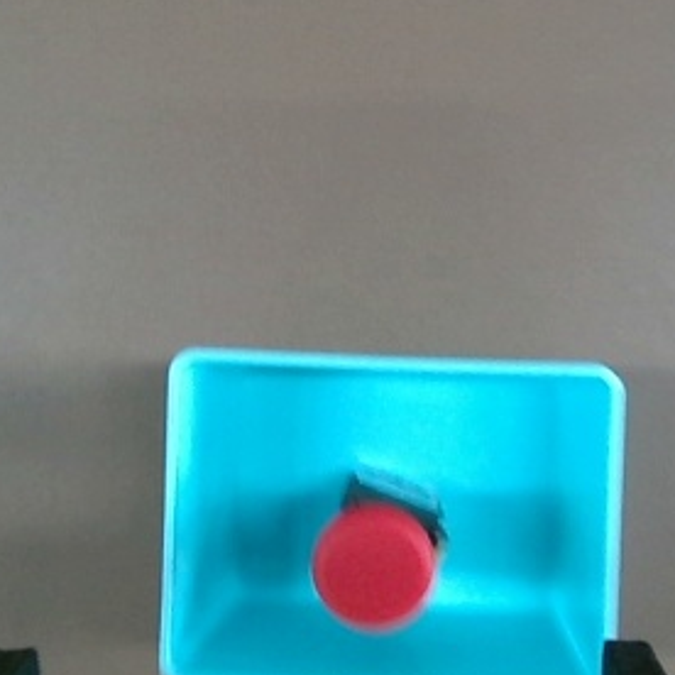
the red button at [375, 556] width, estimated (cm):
4
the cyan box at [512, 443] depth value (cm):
37
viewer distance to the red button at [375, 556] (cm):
29
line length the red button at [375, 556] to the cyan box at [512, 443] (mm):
96
